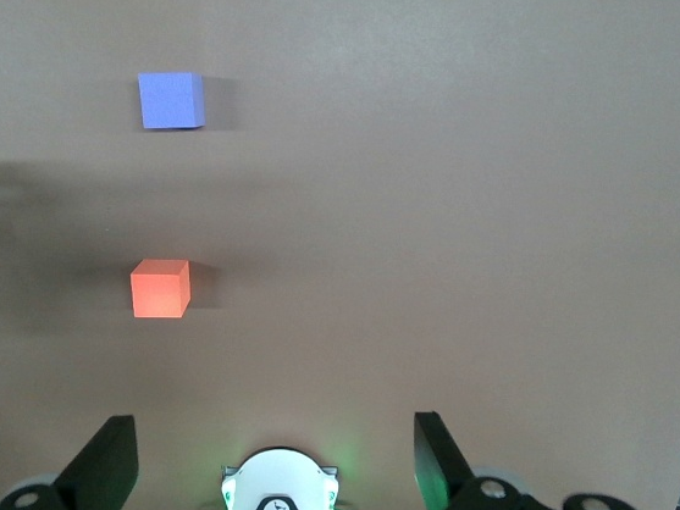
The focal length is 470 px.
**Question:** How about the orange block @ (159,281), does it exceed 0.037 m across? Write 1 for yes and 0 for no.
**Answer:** 1

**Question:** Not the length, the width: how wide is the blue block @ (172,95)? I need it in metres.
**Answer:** 0.070 m

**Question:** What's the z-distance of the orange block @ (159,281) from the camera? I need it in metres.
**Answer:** 0.602 m

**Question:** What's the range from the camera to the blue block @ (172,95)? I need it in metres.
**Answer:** 0.533 m

